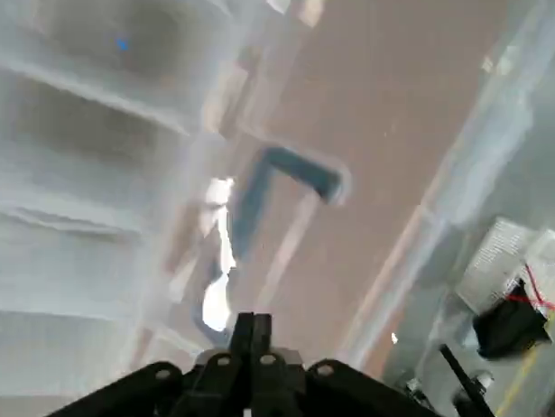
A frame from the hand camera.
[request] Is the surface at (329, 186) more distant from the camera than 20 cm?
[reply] Yes
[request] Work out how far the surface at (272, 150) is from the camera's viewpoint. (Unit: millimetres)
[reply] 205 mm
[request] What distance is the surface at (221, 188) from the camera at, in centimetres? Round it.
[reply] 20 cm
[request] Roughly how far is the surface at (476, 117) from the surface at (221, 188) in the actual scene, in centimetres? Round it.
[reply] 23 cm
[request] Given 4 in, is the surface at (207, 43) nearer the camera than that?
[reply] No
